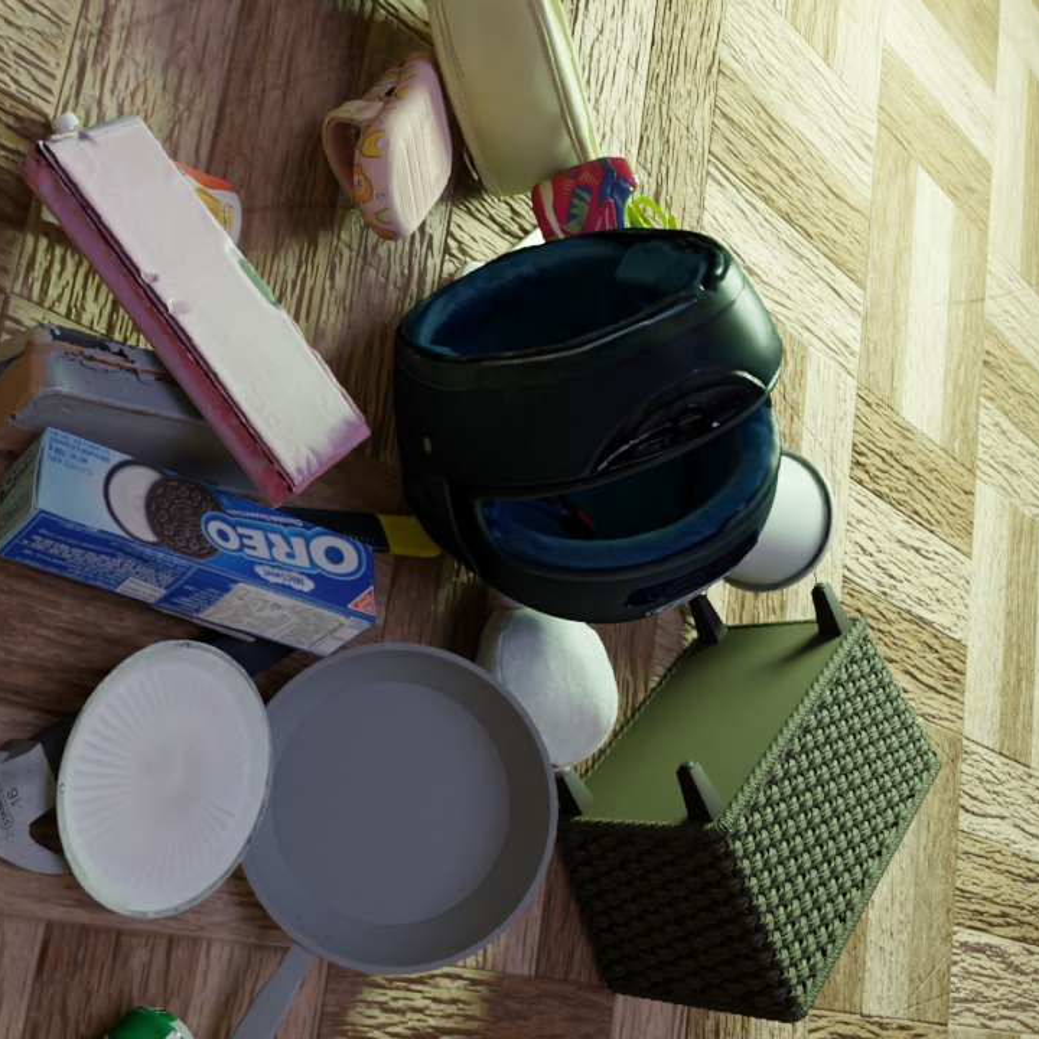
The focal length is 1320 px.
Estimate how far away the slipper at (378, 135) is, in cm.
90.9
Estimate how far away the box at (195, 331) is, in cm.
73.8
